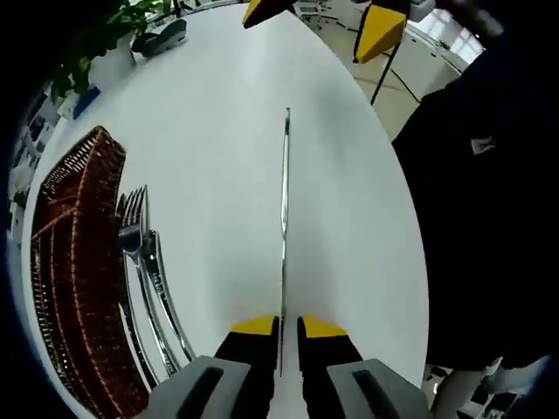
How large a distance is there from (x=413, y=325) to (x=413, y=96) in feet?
7.195

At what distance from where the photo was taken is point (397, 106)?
3.823ft

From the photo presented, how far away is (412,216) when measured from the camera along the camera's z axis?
14.8 centimetres

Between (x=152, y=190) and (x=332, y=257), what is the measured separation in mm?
166

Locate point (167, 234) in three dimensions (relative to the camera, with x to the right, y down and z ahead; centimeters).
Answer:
(-9.9, 0.7, 12.5)

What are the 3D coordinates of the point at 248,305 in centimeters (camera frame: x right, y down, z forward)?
(-2.9, 5.6, 12.0)

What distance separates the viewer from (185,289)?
0.384 feet

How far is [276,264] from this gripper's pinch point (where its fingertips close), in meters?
0.024

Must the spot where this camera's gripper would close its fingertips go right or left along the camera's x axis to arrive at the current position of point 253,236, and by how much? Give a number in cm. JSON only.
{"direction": "left", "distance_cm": 2.4}

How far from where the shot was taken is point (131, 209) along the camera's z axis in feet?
0.375

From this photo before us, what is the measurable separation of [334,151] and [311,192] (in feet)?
0.162

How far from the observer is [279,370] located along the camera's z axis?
109mm

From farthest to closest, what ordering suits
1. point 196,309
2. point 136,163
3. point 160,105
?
point 160,105 → point 136,163 → point 196,309

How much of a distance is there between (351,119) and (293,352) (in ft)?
0.743

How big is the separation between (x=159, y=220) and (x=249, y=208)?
80mm

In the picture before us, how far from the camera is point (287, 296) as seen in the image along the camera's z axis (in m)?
0.124

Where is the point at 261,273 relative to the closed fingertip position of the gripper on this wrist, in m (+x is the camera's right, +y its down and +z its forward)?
(-0.017, -0.017, 0.002)

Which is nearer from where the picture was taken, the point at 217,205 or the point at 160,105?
the point at 217,205

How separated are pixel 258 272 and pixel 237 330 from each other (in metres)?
0.051

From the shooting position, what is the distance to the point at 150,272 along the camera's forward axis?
11.3 cm

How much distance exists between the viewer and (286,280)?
12.6 cm

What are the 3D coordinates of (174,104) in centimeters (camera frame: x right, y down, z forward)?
(-14.3, -15.0, 15.7)

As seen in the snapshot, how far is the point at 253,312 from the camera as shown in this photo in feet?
0.390

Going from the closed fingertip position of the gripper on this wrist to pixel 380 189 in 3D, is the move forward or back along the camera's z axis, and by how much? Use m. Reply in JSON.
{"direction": "forward", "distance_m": 0.026}

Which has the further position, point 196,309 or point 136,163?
point 136,163

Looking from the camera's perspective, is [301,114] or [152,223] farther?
[301,114]

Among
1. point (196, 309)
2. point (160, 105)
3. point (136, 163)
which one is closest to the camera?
point (196, 309)
